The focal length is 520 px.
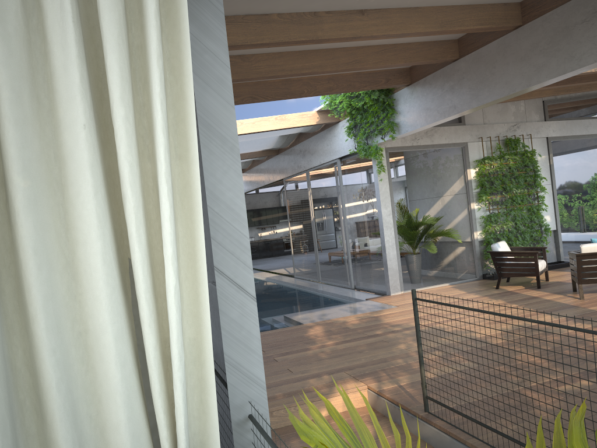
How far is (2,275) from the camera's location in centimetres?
149

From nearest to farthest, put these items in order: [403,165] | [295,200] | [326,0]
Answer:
[326,0], [403,165], [295,200]

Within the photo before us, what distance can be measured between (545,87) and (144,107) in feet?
28.8

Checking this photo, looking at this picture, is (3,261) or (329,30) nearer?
(3,261)

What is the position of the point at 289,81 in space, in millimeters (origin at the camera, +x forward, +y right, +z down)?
(7303, -128, -2005)

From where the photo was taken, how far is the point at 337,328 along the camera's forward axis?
7.00m

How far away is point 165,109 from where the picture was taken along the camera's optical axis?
1.59 meters

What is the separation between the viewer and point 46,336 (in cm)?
144

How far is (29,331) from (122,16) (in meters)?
0.96

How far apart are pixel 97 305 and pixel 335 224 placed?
9.81 metres

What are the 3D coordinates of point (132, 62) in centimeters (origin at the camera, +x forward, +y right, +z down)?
(164, -53, -51)

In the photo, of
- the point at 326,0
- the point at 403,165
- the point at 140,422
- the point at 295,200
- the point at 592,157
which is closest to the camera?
the point at 140,422

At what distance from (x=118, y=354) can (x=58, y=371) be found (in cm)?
16

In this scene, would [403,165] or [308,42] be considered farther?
[403,165]

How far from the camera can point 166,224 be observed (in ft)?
5.19

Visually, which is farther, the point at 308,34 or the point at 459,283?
the point at 459,283

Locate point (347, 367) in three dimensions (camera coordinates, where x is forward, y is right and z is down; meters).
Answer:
(5.16, 0.49, 1.43)

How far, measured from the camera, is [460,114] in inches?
276

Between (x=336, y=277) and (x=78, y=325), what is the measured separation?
10.1m

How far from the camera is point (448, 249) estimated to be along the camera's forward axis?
9752mm

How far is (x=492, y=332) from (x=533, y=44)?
3.24 metres

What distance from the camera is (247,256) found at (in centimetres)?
184

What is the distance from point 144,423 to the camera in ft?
5.29
